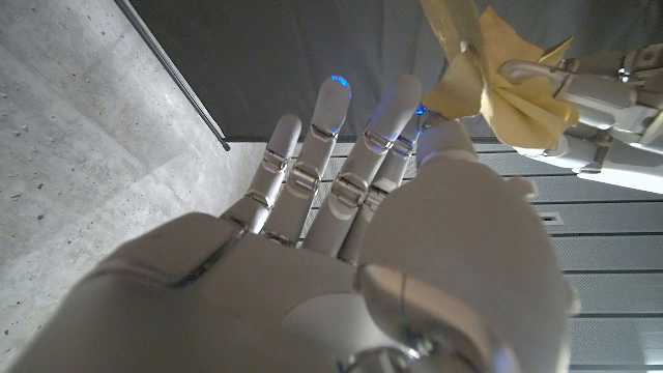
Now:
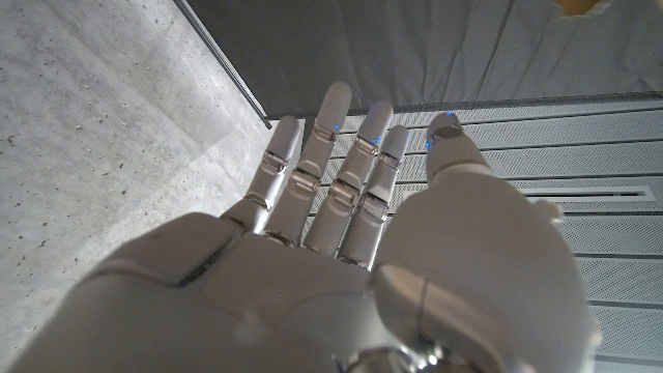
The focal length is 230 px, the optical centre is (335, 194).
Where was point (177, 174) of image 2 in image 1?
[115, 196]
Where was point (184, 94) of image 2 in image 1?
[131, 111]
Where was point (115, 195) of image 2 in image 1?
[28, 220]
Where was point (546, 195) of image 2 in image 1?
hidden
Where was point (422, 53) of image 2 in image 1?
[375, 91]
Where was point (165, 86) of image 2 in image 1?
[107, 101]
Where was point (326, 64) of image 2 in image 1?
[288, 93]
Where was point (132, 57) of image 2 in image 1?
[68, 67]
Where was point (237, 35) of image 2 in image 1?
[196, 57]
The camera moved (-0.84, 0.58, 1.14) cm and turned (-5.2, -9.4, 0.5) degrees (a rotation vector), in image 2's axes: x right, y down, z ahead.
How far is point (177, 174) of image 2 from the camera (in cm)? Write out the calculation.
In image 1: (115, 196)
Lens distortion: small
Without the rotation = (115, 196) rotated by (5.2, 9.4, -0.5) degrees = (177, 178)
Disparity in y = 178 - 174 = 4 px, too small to triangulate
Estimated depth ≈ 66.2 cm
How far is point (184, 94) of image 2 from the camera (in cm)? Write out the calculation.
In image 1: (131, 111)
Lens distortion: small, but non-square pixels can throw off triangulation
Estimated depth ≈ 69.4 cm
